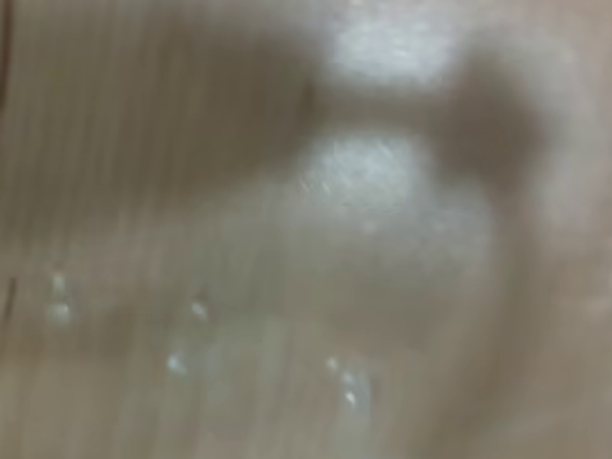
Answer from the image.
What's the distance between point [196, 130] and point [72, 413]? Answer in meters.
0.042 m.
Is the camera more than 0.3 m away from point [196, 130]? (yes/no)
No.
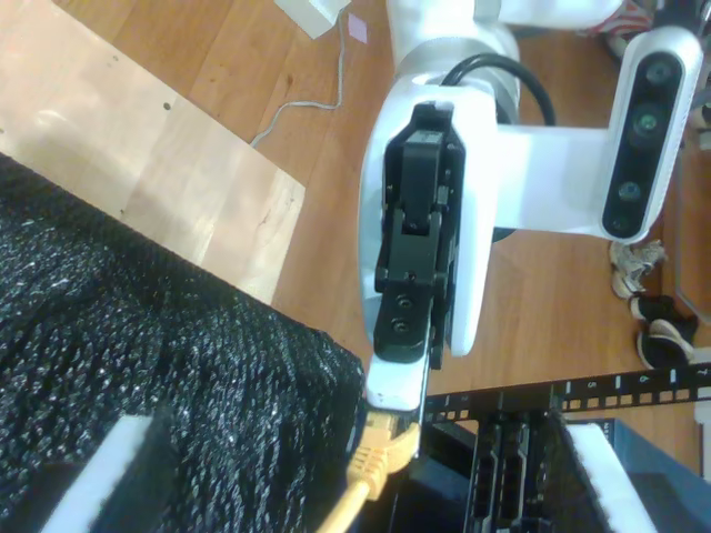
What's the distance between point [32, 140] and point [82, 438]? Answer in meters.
0.268 m.
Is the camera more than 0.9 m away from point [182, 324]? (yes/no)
No.
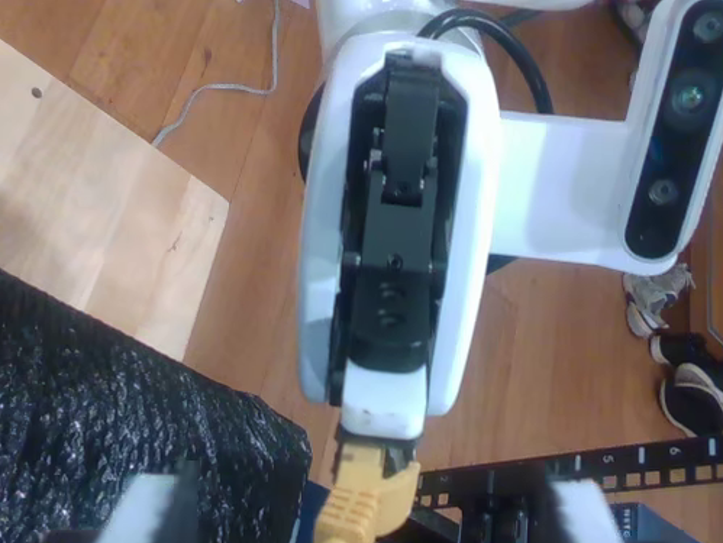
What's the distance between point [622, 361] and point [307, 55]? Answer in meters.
1.373 m.
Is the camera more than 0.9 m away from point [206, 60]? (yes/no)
Yes.
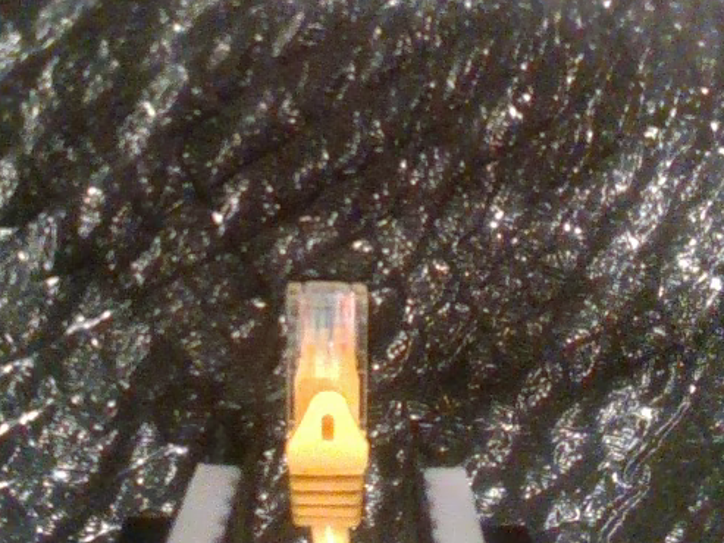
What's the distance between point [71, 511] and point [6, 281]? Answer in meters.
0.045 m.
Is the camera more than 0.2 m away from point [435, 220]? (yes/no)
No.
